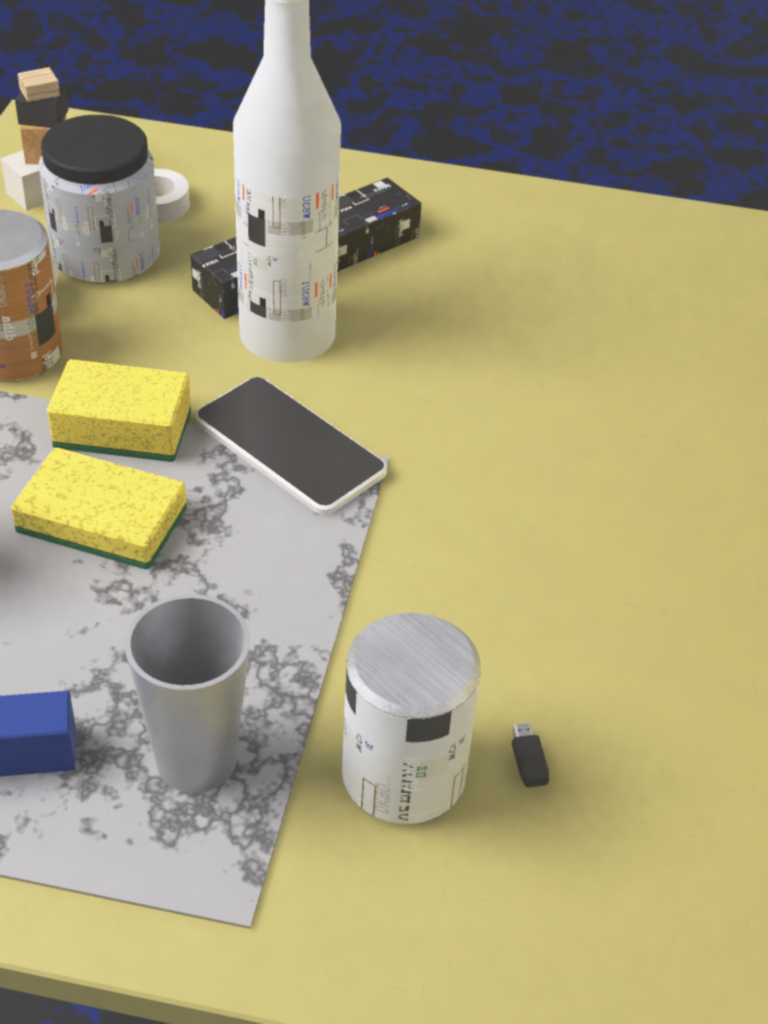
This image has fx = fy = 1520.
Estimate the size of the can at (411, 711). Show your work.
Physical size ≈ 12.6 cm
Edge pixels: (407, 824), (415, 613)
Size in the image = √((415 − 407)² + (824 − 613)²) = 211 px
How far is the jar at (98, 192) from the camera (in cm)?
119.6
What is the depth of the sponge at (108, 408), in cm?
108.3
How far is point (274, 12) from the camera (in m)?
1.000
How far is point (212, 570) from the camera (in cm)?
101.6
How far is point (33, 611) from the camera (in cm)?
98.4
